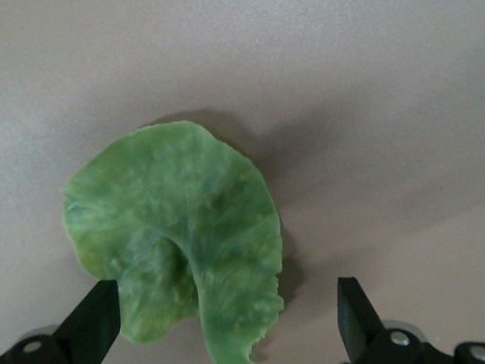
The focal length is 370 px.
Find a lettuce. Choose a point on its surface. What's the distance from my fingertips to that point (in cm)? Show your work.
Where the fingertips would meet: at (229, 283), depth ≈ 16.4 cm
Lettuce: at (180, 238), depth ≈ 18.6 cm
Ahead = object depth − fingertip depth = 18.6 − 16.4 = 2.2 cm
Right of the fingertips ≈ -2.6 cm
Down from the fingertips ≈ -1.5 cm
Straight-line distance = √(ahead² + right² + down²) = √(2.2² + (-2.6)² + (-1.5)²) = 3.7 cm
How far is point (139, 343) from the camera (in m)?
0.194
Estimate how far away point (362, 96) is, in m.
0.166
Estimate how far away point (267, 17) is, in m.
0.158
